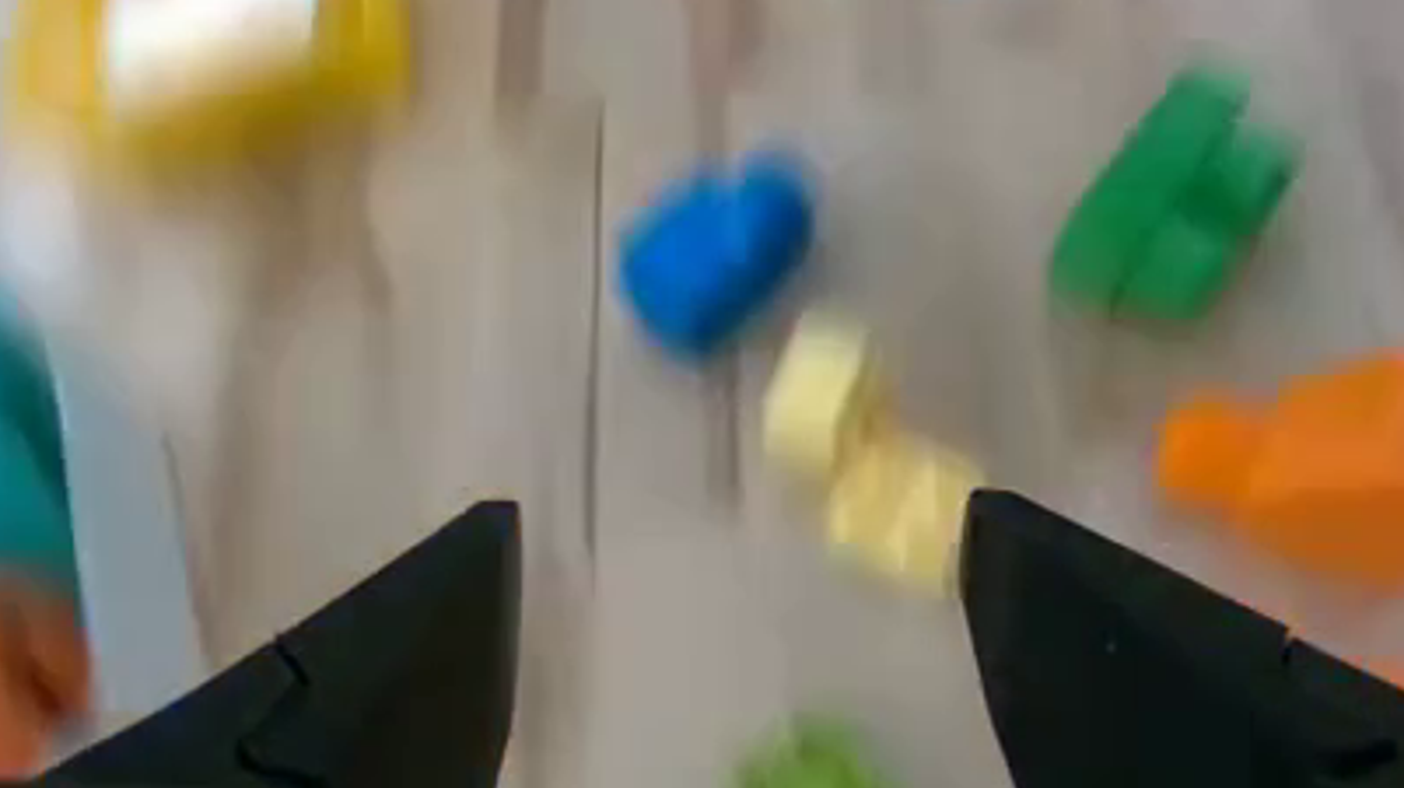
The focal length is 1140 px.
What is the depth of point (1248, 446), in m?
0.255
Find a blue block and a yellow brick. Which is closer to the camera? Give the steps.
Blue block: at (716, 243), depth ≈ 31.6 cm
Yellow brick: at (824, 397), depth ≈ 28.6 cm
Compare the depths: 28.6 < 31.6
Answer: yellow brick
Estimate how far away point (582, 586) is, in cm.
31.6
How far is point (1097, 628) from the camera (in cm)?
8.0
